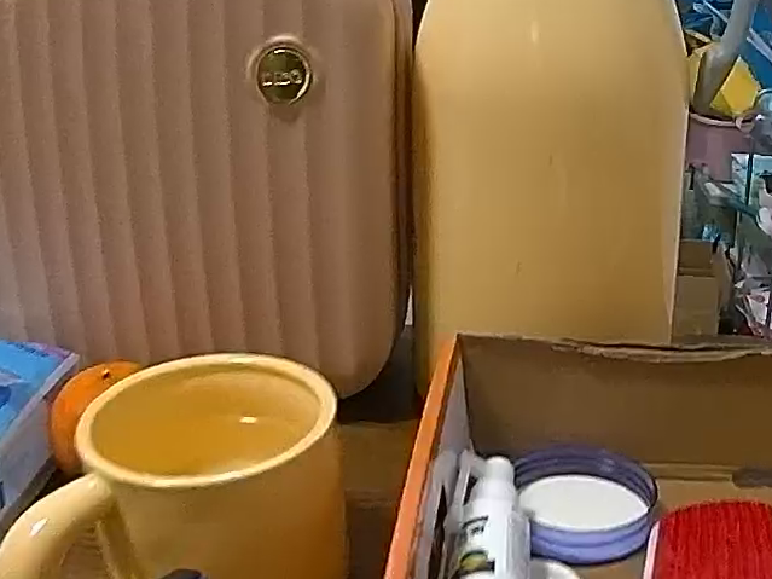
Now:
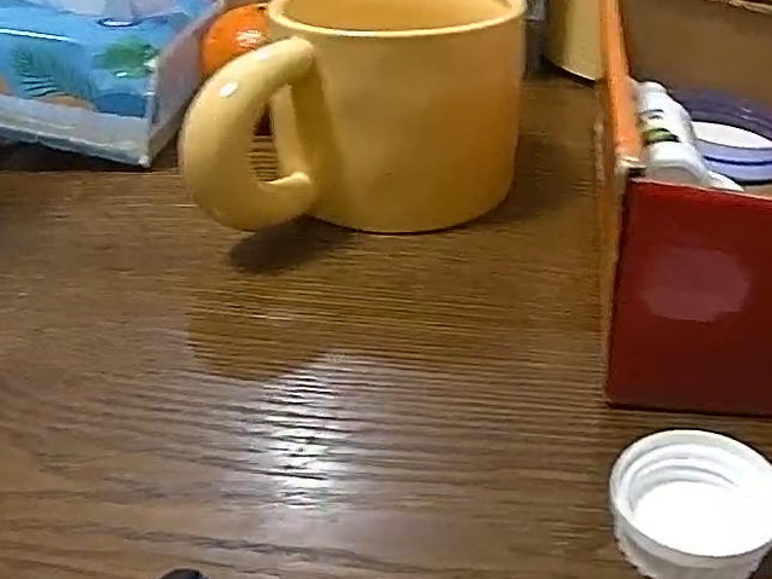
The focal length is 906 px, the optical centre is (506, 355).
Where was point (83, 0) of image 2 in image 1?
out of view
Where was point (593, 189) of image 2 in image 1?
out of view
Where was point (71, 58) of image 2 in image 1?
out of view
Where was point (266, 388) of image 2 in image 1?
out of view
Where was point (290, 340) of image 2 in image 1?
out of view
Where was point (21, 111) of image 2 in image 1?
out of view
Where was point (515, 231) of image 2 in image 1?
out of view
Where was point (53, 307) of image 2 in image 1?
out of view
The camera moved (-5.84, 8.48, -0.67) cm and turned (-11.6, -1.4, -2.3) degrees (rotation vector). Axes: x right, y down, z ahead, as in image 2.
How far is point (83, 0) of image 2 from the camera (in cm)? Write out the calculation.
Match in image 1: out of view, so can't triangulate
Estimated depth ~ 34.4 cm
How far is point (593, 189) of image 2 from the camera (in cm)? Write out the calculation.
Match in image 1: out of view, so can't triangulate
Estimated depth ~ 36.2 cm
